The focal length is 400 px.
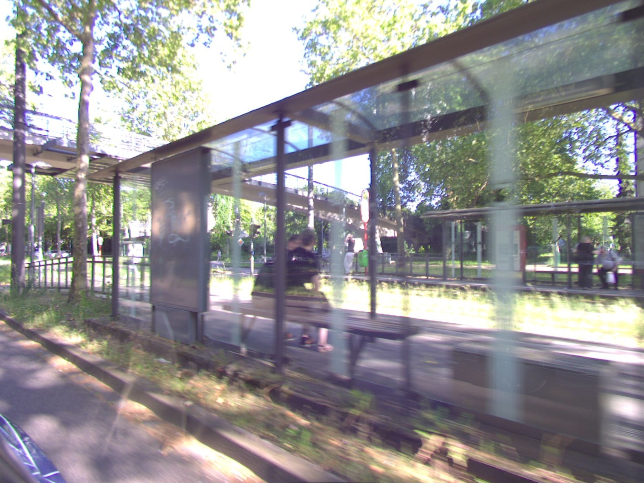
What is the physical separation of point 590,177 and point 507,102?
22066mm

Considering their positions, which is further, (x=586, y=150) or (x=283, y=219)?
(x=586, y=150)

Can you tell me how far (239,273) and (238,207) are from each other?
66 cm

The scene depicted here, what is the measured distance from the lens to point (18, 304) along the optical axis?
9395mm

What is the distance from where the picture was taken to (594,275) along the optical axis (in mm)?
10962

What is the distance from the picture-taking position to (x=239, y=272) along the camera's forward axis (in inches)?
163

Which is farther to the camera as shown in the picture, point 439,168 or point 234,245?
point 439,168

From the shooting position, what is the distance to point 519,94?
88.2 inches

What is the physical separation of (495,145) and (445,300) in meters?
7.61

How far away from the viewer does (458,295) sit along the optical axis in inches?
459

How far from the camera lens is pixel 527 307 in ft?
26.6

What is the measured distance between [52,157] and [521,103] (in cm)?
2002

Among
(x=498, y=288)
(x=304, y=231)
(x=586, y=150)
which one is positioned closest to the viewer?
(x=304, y=231)

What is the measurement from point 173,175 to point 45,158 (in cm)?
1591

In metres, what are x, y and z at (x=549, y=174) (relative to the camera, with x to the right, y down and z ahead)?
(14.51, -4.14, 25.10)

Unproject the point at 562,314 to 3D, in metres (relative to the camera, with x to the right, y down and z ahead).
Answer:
(4.62, 1.36, 7.55)

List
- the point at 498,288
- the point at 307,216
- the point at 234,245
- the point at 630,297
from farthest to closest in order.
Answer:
the point at 498,288 → the point at 630,297 → the point at 234,245 → the point at 307,216

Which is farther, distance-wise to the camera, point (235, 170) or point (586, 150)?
point (586, 150)

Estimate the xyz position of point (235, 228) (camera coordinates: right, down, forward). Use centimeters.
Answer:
(-90, -13, 421)

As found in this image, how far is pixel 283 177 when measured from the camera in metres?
3.53

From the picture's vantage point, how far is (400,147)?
2.55 meters

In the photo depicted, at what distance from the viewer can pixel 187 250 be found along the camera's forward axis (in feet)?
15.5

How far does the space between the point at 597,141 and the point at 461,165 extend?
22.6ft
